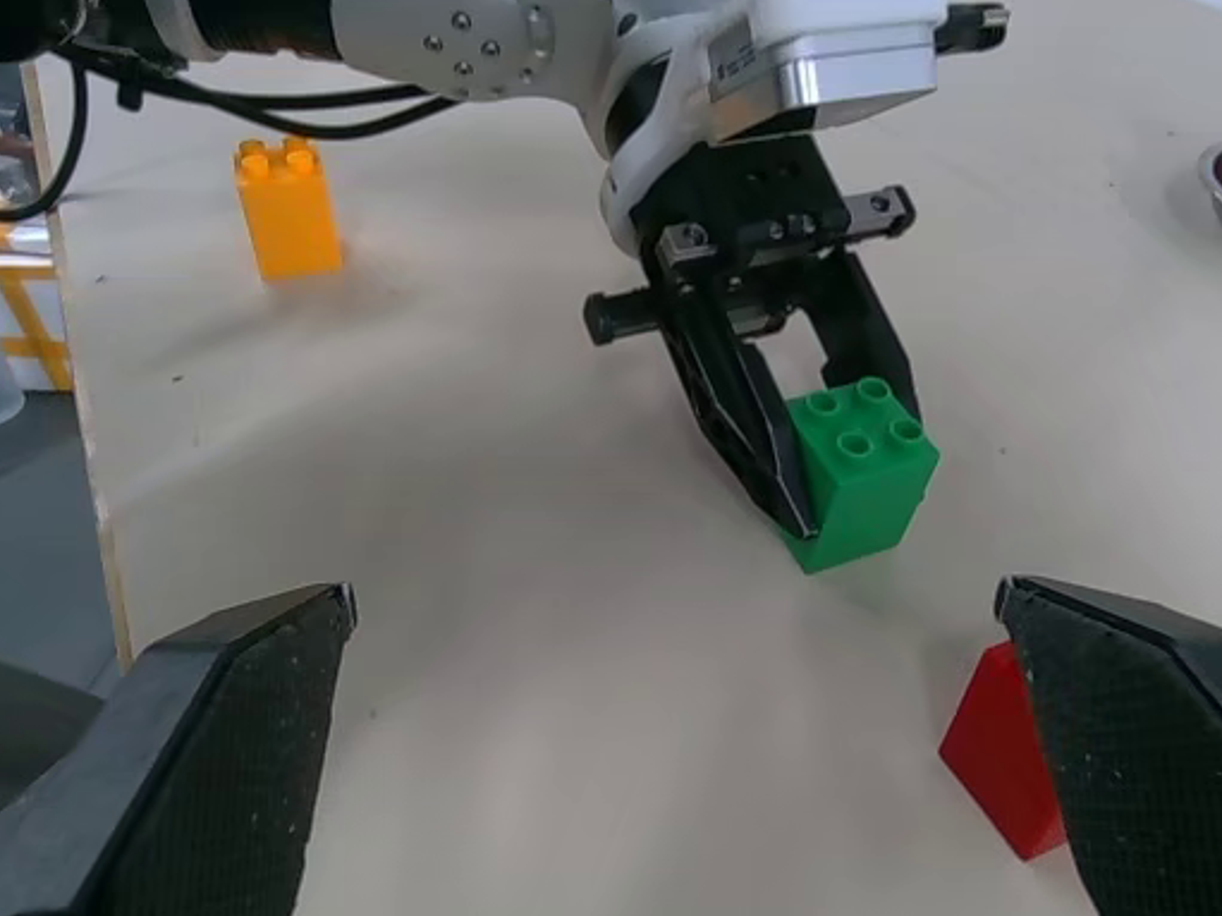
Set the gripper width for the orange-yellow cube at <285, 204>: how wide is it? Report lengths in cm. 3.1 cm
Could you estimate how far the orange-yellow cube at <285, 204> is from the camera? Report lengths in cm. 33.9 cm
